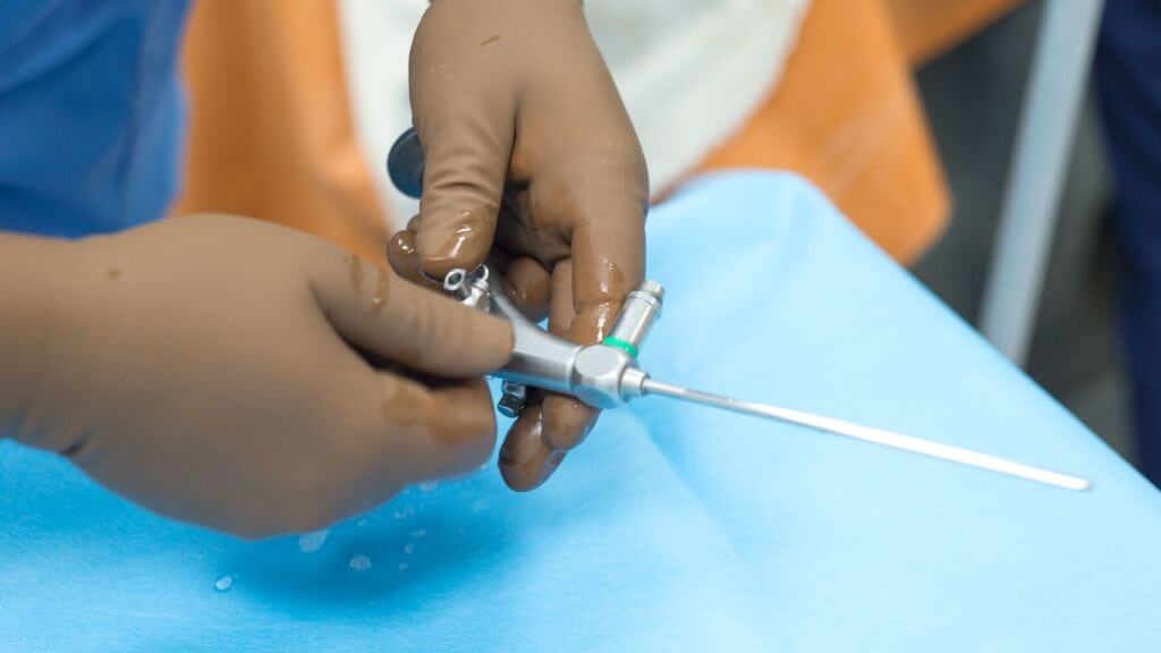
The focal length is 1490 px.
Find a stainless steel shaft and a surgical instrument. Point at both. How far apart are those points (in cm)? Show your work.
Stainless steel shaft: pixel (869, 434), depth ≈ 47.0 cm
Surgical instrument: pixel (620, 363), depth ≈ 48.1 cm
Difference across the image ≈ 8.1 cm
Depth difference = 48.1 - 47.0 = 1.1 cm
Total distance = √(difference across the image² + depth difference²) = √(8.1² + 1.1²) = 8.2 cm
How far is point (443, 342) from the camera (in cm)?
47.4
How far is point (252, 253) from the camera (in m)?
0.445
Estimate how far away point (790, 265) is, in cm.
62.2
